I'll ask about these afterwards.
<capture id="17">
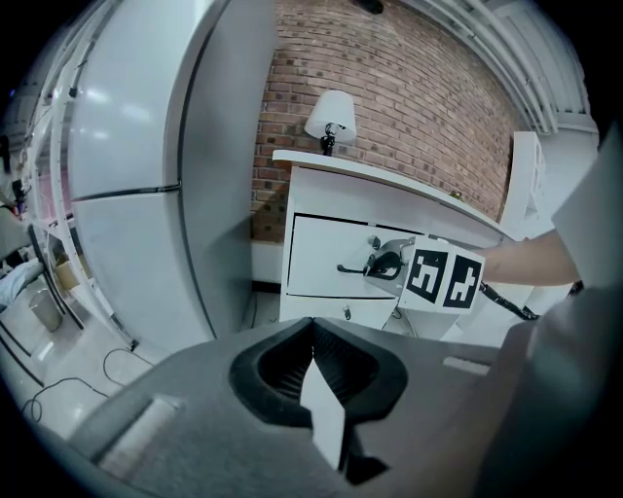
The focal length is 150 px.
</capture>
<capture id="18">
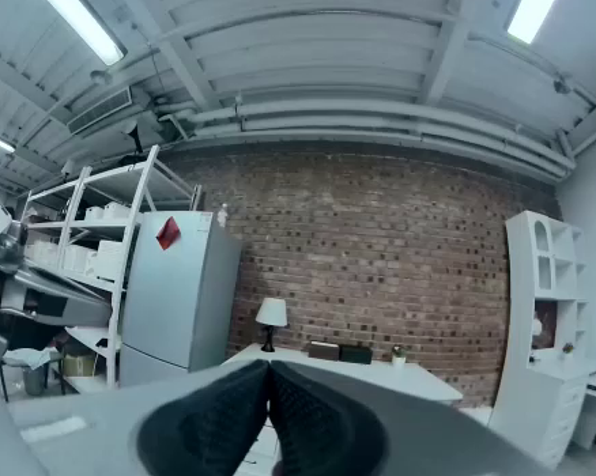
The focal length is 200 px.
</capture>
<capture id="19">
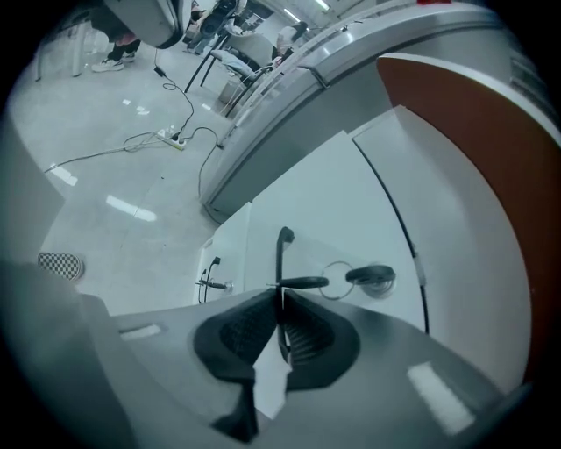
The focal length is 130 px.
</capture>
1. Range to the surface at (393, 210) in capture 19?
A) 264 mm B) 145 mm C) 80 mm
C)
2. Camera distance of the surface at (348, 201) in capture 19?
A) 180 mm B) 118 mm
B)
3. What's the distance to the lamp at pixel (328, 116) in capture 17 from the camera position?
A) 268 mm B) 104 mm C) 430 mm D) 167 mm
C)
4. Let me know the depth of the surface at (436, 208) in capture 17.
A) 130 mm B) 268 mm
B)
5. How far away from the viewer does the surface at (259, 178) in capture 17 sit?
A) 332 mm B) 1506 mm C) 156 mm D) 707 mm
D)
